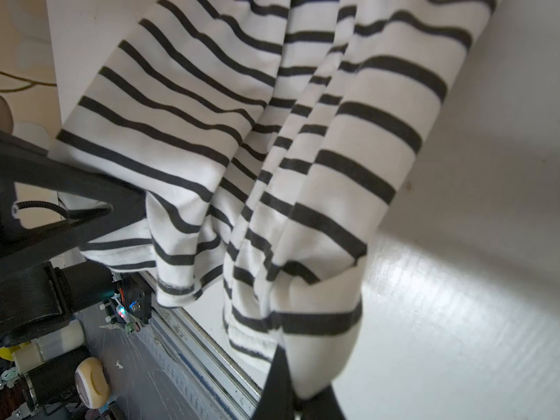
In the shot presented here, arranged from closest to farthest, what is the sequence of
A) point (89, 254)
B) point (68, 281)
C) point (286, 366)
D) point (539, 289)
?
1. point (286, 366)
2. point (539, 289)
3. point (89, 254)
4. point (68, 281)

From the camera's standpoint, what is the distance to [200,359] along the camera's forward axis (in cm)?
29.9

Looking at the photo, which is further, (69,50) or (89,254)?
(69,50)

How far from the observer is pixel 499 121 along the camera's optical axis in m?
0.093

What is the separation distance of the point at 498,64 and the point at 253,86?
4.83 inches

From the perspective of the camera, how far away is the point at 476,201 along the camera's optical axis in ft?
0.339

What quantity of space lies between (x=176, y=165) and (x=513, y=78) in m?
0.151

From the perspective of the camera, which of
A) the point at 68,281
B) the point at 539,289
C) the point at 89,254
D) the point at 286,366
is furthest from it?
the point at 68,281

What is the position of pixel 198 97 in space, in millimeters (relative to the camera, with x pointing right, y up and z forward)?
(-47, 62, 140)

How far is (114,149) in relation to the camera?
0.399 ft

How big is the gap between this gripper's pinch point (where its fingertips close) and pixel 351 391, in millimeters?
115

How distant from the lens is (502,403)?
0.112 metres

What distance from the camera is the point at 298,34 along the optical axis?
0.135m

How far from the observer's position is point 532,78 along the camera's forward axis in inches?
3.33

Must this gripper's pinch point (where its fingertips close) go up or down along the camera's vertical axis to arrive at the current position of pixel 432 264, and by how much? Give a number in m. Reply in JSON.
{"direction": "up", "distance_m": 0.021}

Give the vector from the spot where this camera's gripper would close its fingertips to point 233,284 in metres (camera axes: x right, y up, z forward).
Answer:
(-0.026, 0.017, 0.013)

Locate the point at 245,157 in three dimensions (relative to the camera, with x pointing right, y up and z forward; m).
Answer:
(-0.020, 0.030, 0.143)

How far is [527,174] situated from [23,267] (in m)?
0.226

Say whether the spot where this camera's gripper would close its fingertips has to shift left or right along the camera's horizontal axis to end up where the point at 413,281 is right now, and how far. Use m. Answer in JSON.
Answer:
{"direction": "right", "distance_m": 0.070}

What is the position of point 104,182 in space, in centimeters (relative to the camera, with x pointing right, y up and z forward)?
(-8.7, 1.3, 12.4)

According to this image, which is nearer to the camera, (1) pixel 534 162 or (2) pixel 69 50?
(1) pixel 534 162

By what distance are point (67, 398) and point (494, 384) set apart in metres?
0.884

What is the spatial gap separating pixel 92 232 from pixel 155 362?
13.72 inches

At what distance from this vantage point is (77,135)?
0.403ft

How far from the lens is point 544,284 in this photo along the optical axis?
0.310ft

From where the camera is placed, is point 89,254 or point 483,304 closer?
point 483,304
